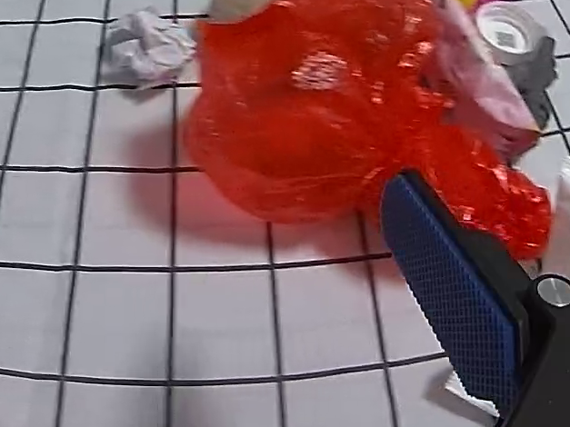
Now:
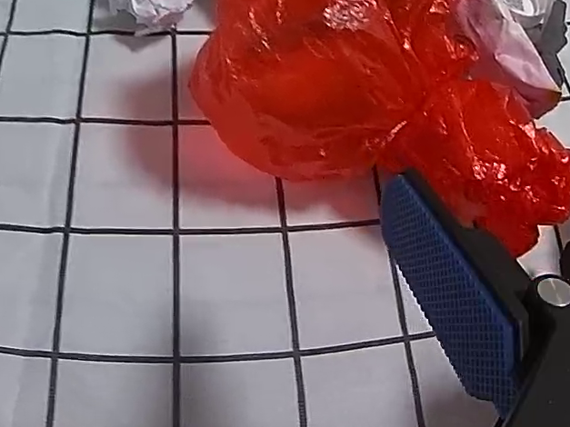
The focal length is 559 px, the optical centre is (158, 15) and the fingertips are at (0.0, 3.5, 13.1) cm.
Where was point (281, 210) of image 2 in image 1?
[269, 249]
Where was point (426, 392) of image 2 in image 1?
[403, 415]
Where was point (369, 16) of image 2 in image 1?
[337, 76]
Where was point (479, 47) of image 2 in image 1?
[458, 91]
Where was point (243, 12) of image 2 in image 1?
[222, 75]
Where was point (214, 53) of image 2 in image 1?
[198, 112]
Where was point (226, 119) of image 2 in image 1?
[213, 169]
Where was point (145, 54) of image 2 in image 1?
[147, 106]
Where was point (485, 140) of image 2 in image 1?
[453, 184]
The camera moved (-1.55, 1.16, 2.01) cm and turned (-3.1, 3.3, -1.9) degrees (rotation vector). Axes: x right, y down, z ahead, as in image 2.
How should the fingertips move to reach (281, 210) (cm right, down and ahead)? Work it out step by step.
Same point in image 1: (269, 249)
Lens distortion: large, but it mostly cancels out here
With the camera's turn undone = (269, 249) rotated by (3.1, -3.3, 1.9) degrees = (227, 215)
Parallax in x = 227 − 281 = -54 px
Pixels from centre = 227 − 158 = 69 px
Depth = (focal length × move right − pixels from centre × move ahead) ÷ parallax = (559 × (-1.55) − 69 × 2.01) ÷ (-54) = (-866.45 − 138.69) ÷ (-54) = -1005.14 ÷ (-54) = 18.6 cm
Right of the camera ≈ 4.3 cm
Down from the camera ≈ 6.9 cm
Offset = (right, down, depth) − fingertips = (4.3, 6.9, 18.6) − (0.0, 3.5, 13.1) = (4.3, 3.4, 5.5) cm
Between the fingers? no
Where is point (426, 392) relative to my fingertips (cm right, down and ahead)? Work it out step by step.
Same point in image 1: (403, 415)
Lens distortion: too large to triangulate
Estimated depth ≈ 13.6 cm
Right of the camera ≈ 8.8 cm
Down from the camera ≈ 12.3 cm
Offset = (right, down, depth) − fingertips = (8.8, 12.3, 13.6) − (0.0, 3.5, 13.1) = (8.8, 8.8, 0.5) cm
Between the fingers? no
